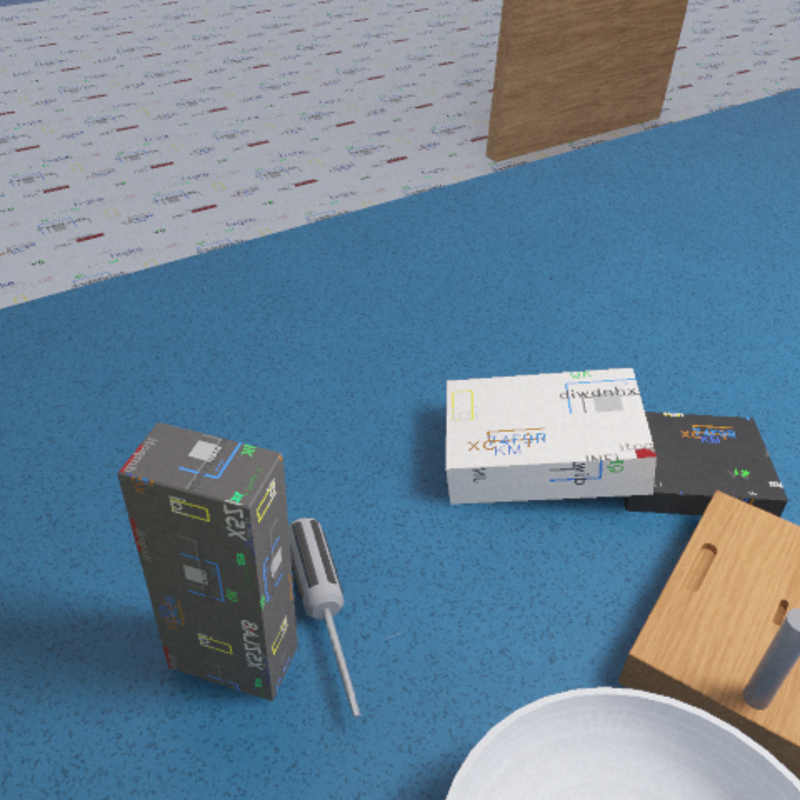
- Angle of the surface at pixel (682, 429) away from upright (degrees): 90 deg
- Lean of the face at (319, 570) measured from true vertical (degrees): 83 deg
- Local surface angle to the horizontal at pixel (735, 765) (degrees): 69 deg
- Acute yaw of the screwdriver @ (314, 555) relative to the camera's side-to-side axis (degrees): 72 deg
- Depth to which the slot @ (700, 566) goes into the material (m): 0.005 m
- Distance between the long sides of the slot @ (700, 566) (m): 0.008 m
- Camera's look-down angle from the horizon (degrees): 41 deg
